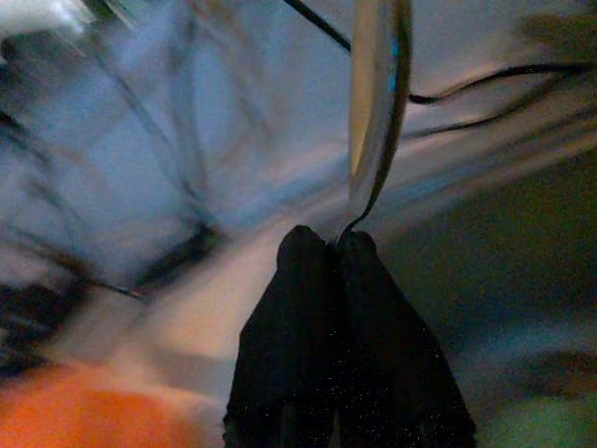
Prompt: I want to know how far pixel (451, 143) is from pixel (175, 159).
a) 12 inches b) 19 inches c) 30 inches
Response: a)

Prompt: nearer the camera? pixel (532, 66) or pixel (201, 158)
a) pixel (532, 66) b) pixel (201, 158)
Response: a)

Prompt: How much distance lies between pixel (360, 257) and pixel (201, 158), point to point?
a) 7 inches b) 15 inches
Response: b)

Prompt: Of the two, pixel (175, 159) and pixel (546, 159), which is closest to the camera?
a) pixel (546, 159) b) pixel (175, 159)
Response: a)

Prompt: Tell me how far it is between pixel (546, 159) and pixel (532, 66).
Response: 4 inches

